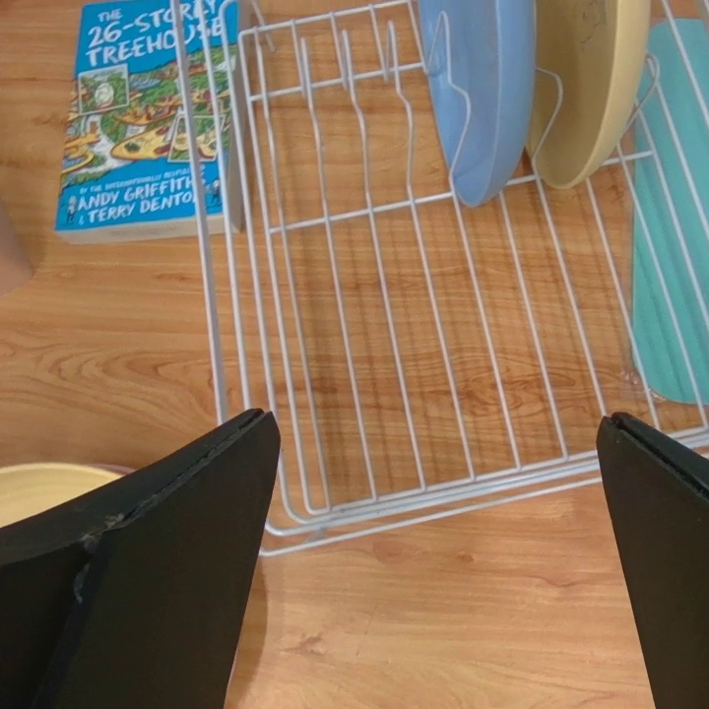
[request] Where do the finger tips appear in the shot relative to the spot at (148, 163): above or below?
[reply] Below.
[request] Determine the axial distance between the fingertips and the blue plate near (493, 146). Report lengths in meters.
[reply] 0.221 m.
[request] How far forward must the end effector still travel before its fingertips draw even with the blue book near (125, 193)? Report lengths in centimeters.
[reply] 29.2 cm.
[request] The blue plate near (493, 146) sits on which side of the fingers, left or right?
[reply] Right.
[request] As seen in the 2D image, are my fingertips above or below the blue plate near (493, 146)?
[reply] Below.
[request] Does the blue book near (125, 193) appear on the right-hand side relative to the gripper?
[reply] No.
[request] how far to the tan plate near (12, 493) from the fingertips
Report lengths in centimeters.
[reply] 37.0 cm.
